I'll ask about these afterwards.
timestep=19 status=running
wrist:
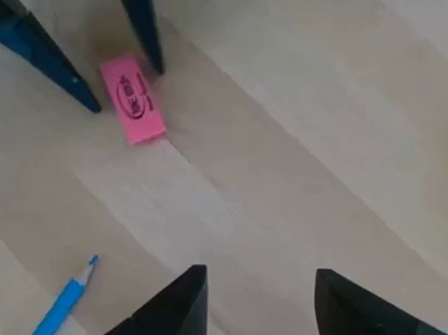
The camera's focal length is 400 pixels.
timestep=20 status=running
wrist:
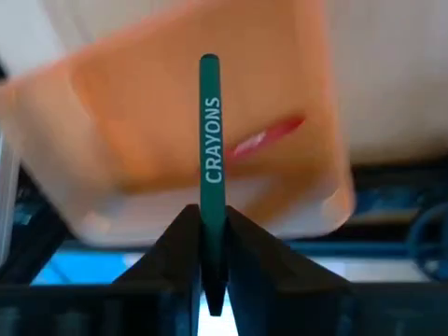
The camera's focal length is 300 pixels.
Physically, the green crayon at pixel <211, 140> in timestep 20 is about 3 inches in length.
